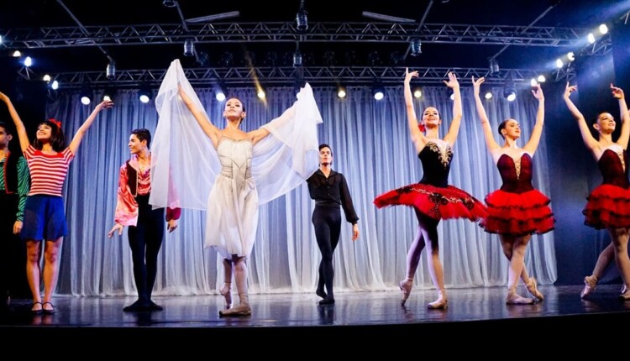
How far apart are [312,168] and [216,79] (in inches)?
198

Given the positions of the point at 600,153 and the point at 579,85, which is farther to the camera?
the point at 579,85

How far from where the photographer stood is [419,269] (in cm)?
886

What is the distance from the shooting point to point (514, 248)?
4121 millimetres

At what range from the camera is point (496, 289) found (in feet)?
25.5

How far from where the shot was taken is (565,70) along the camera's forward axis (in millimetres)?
8875

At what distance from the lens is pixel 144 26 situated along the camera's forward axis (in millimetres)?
7184

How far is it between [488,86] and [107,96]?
23.5ft

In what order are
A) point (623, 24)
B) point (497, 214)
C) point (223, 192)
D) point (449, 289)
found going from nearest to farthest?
point (223, 192), point (497, 214), point (623, 24), point (449, 289)

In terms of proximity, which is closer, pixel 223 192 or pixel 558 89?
pixel 223 192

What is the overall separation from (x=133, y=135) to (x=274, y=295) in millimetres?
4000

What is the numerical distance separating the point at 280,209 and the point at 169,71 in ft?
17.3

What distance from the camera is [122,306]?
5.30 metres

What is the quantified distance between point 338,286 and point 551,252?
163 inches

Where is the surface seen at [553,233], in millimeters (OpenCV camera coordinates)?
(4533, 1012, 9109)

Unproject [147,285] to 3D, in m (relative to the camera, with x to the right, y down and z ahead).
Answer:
(-1.61, 1.00, 4.61)

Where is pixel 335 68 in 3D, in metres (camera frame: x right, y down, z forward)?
(0.37, -2.02, 8.63)

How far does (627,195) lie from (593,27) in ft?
14.2

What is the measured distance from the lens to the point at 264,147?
402 cm

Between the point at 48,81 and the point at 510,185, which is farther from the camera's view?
the point at 48,81

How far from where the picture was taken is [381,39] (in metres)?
7.24

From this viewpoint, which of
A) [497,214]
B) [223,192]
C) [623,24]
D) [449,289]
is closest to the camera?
[223,192]

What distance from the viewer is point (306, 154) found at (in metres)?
3.89
